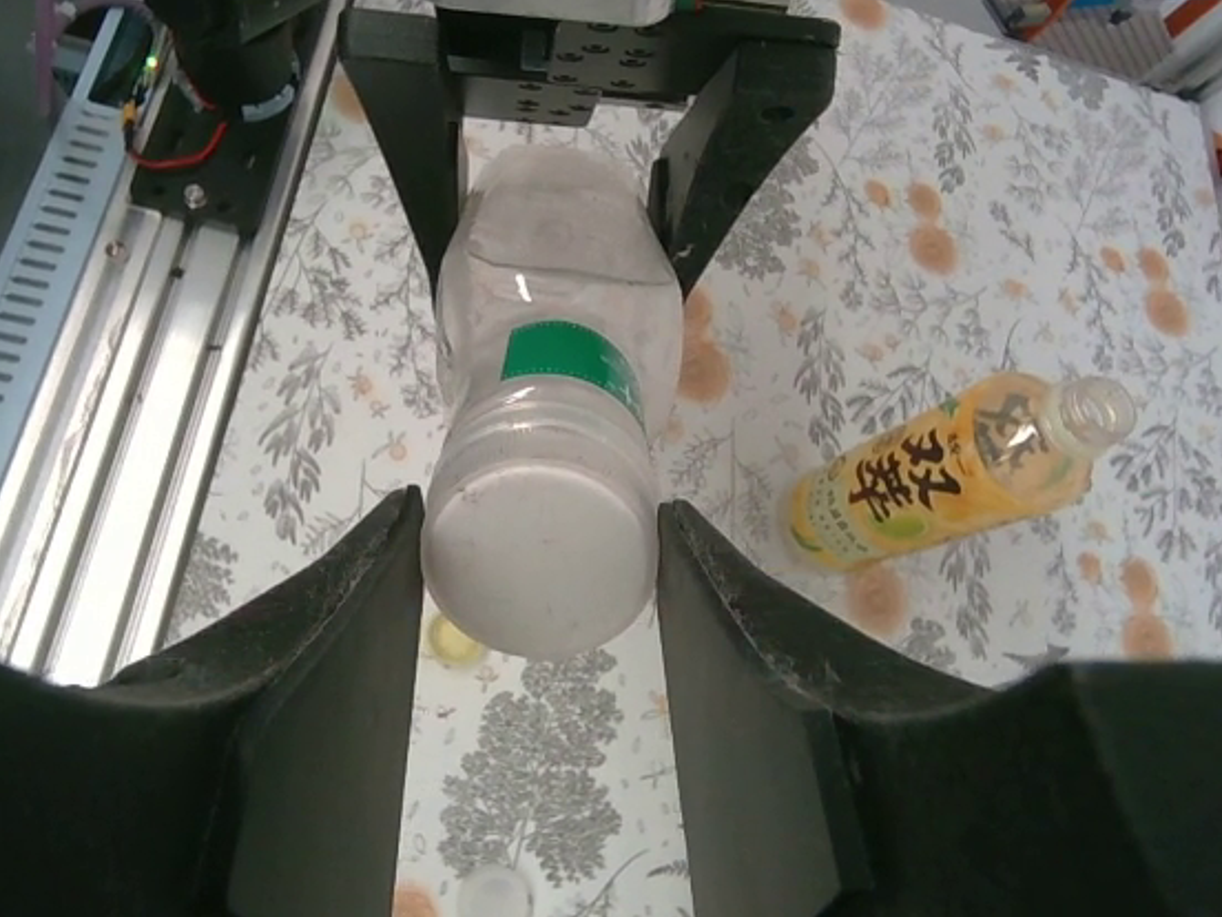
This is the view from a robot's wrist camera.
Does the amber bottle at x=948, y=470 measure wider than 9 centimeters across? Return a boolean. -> false
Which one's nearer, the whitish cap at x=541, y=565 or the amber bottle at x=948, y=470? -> The whitish cap sits closer.
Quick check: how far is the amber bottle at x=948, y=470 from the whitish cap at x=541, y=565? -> It comes to 29.0 centimeters.
